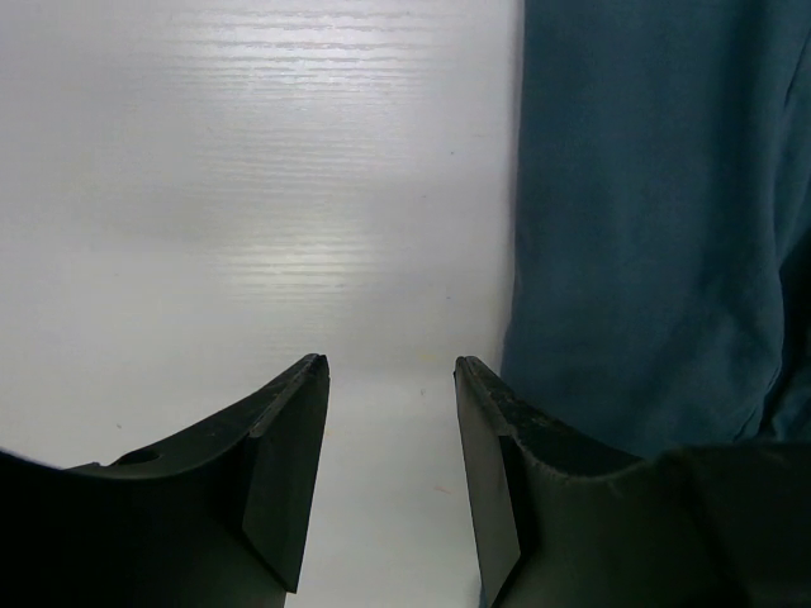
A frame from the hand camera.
the t-shirt near <659, 228> sideways distance from gripper (centimeters): right by 10.8
the t-shirt near <659, 228> range from camera (centimeters): 20.1
